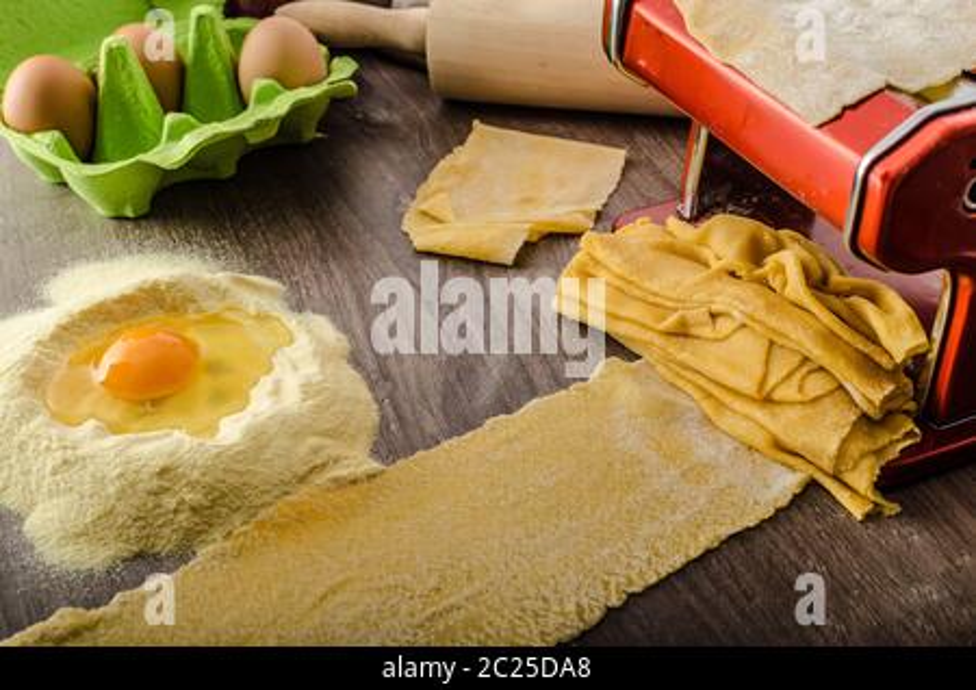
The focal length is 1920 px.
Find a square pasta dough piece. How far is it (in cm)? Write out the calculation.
Position in the image: (510, 194)
Opposite edges: (404, 222), (623, 163)
Apparent span = sqrt((623 - 404)^2 + (222 - 163)^2) = 227 px
Physical span ≈ 12.8 cm
Depth = focal length * physical span / apparent span = 1920 * 12.8 / 227 = 108.3 cm
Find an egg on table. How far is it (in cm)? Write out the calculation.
Position in the image: (168, 372)
Opposite edges: (46, 402), (291, 341)
Apparent span = sqrt((291 - 46)^2 + (402 - 341)^2) = 252 px
Physical span ≈ 12.1 cm
Depth = focal length * physical span / apparent span = 1920 * 12.1 / 252 = 92.2 cm
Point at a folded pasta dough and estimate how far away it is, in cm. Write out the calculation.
Position in the image: (762, 341)
Opposite edges: (584, 237), (918, 437)
Apparent span = sqrt((918 - 584)^2 + (437 - 237)^2) = 389 px
Physical span ≈ 18.3 cm
Depth = focal length * physical span / apparent span = 1920 * 18.3 / 389 = 90.3 cm
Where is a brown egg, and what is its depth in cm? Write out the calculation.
Position in the image: (280, 55)
Opposite edges: (241, 57), (319, 53)
Apparent span = sqrt((319 - 241)^2 + (57 - 53)^2) = 78 px
Physical span ≈ 4.4 cm
Depth = focal length * physical span / apparent span = 1920 * 4.4 / 78 = 108.3 cm
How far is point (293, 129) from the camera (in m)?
1.12
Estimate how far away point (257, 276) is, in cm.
100.7
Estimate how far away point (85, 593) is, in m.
0.83
